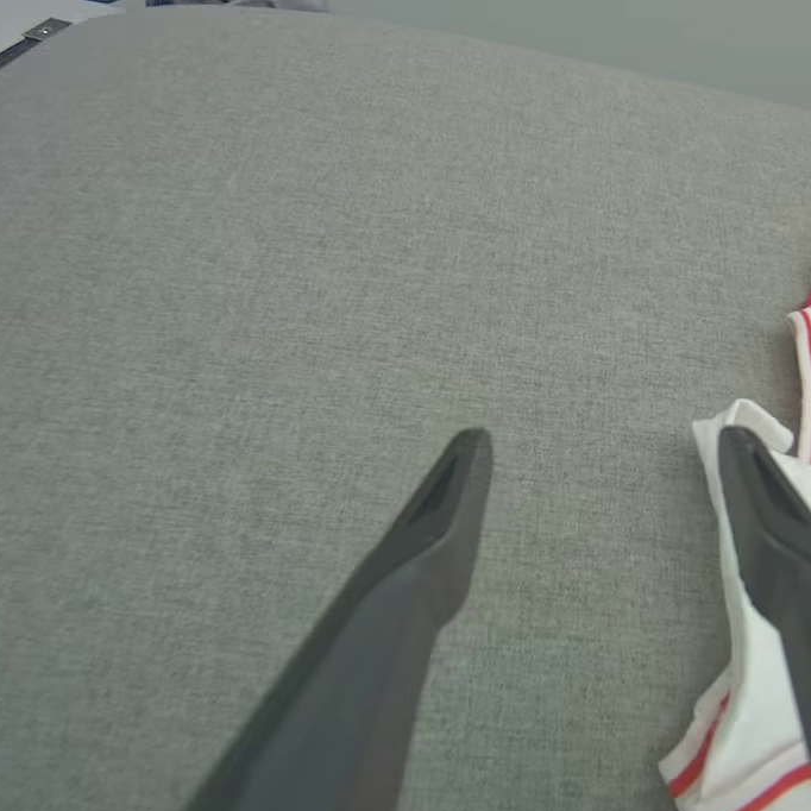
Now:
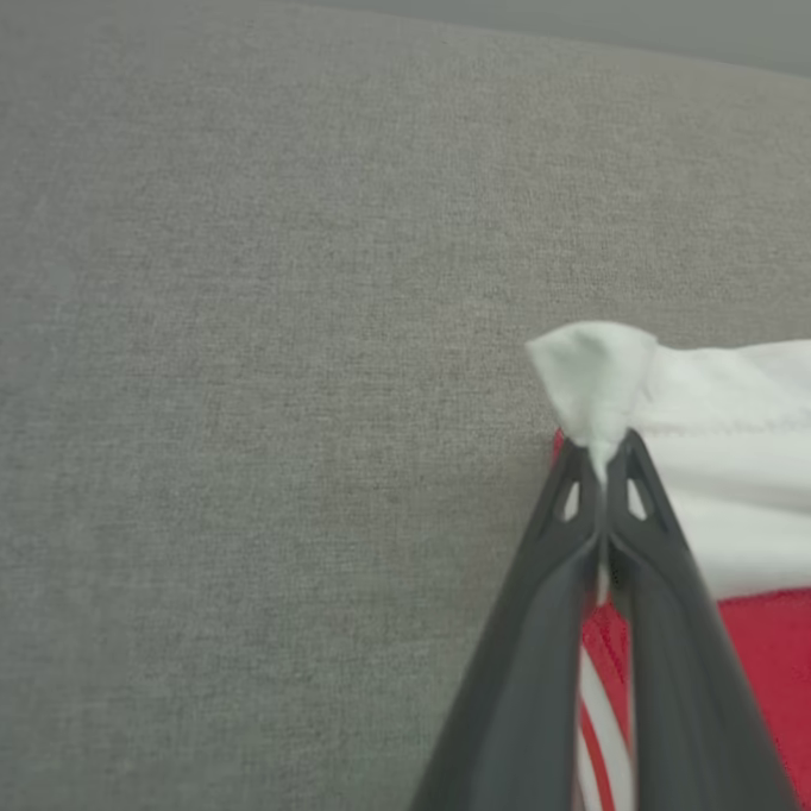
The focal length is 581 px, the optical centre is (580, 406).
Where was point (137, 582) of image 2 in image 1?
[286, 537]
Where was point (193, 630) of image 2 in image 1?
[334, 594]
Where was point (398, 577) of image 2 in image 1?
[537, 570]
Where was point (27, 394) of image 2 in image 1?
[203, 347]
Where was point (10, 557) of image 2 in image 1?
[168, 496]
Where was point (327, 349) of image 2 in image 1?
[483, 340]
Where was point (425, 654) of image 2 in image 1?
[558, 653]
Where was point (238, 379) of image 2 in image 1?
[398, 358]
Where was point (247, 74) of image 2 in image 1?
[423, 88]
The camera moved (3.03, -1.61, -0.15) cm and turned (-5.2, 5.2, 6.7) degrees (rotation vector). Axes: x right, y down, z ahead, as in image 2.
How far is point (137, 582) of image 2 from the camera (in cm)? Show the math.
Match in image 1: (286, 537)
Lens distortion: too large to triangulate
Estimated depth ≈ 15.5 cm
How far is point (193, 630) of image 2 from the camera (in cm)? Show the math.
Match in image 1: (334, 594)
Lens distortion: too large to triangulate
Estimated depth ≈ 15.3 cm
